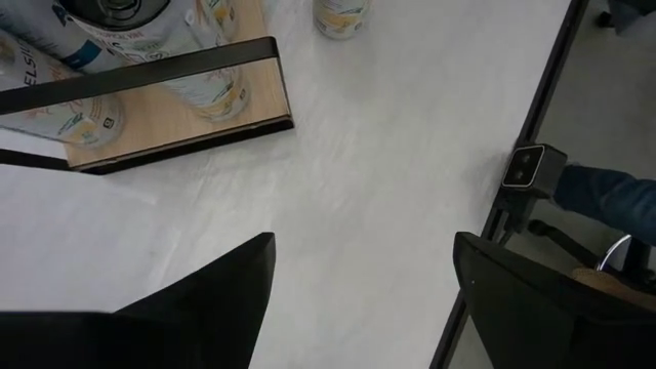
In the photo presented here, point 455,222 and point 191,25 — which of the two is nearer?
point 191,25

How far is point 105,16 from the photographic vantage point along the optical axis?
143 mm

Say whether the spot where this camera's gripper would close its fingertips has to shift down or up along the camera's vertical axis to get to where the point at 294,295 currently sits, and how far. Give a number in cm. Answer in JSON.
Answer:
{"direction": "down", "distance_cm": 9.3}

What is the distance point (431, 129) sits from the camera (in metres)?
0.357

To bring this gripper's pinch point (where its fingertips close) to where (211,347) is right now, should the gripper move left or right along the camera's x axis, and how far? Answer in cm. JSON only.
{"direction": "left", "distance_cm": 3.4}

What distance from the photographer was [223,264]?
0.260 feet

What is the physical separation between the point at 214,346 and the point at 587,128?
1.347 m

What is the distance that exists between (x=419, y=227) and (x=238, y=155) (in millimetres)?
205

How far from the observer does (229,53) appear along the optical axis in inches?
6.43

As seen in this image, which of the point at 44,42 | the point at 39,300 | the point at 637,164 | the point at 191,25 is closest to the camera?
the point at 191,25

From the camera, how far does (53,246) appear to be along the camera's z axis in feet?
1.075

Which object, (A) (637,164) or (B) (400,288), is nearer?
(B) (400,288)

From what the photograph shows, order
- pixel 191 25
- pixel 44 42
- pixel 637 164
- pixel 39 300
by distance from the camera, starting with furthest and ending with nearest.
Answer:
pixel 637 164
pixel 39 300
pixel 44 42
pixel 191 25

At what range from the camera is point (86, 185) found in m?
0.332

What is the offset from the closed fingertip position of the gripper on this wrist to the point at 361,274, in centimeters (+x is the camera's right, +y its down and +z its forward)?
(2.2, 7.2, 23.9)

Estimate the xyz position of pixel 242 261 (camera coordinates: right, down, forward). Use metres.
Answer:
(-0.022, 0.018, 0.081)

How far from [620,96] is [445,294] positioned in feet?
3.873

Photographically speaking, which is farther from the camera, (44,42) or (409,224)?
(409,224)

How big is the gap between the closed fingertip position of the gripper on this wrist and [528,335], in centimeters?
5.2

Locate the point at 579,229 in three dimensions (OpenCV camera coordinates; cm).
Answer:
(89.8, 15.0, 118.6)

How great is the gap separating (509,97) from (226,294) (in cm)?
38.6

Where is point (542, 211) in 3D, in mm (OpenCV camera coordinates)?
(763, 87, 1186)

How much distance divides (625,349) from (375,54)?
1.140 feet

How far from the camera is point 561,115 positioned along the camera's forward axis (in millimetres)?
1068

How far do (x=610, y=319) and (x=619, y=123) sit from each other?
1.388 metres

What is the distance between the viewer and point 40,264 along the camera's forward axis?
12.85 inches

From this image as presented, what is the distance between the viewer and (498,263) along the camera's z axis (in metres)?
0.080
